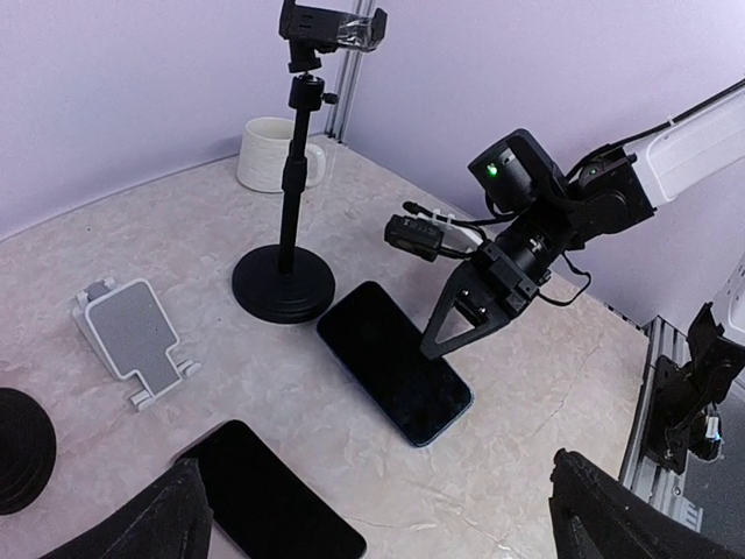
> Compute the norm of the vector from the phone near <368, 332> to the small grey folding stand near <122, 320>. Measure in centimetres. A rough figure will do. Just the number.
21
